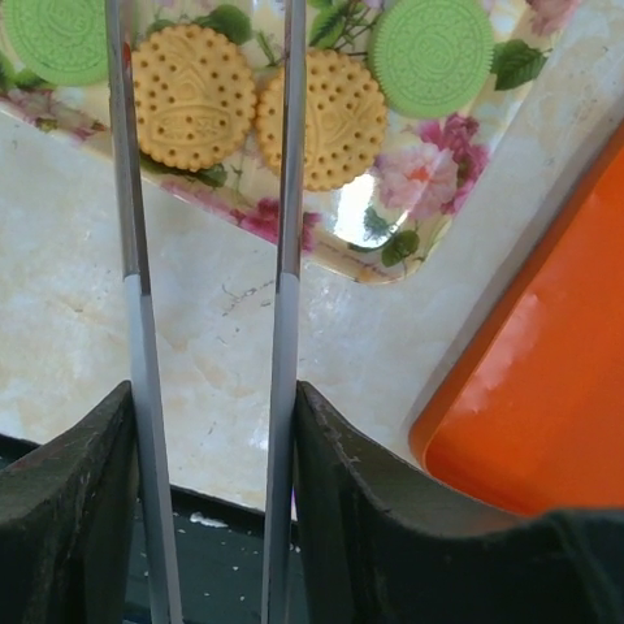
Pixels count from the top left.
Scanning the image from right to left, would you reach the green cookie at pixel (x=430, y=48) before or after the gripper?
Before.
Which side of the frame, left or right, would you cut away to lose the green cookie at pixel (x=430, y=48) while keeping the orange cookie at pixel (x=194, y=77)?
Right.
